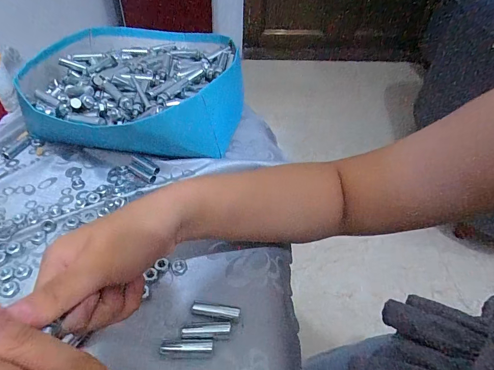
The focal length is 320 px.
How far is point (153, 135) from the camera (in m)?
0.417
